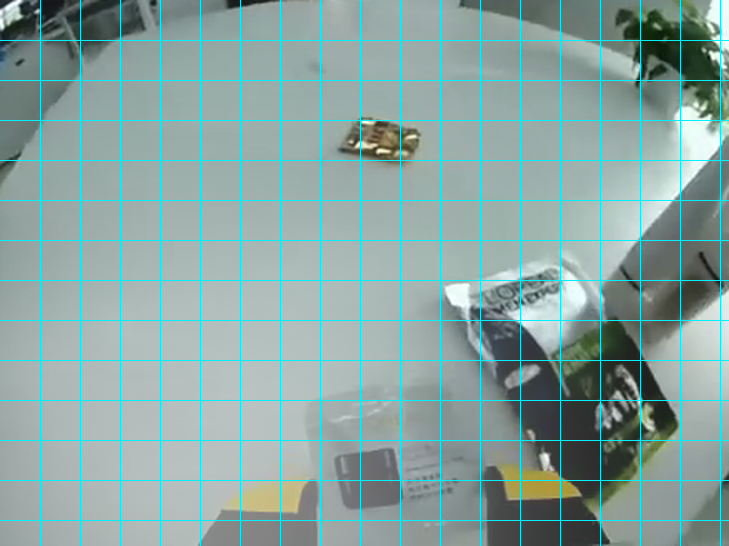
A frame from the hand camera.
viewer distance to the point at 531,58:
58.7 cm
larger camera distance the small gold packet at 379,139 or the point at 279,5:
the point at 279,5
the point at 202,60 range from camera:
44.9 cm
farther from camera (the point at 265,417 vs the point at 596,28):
the point at 596,28
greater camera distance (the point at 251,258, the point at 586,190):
the point at 586,190
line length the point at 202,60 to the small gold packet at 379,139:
36.7 cm
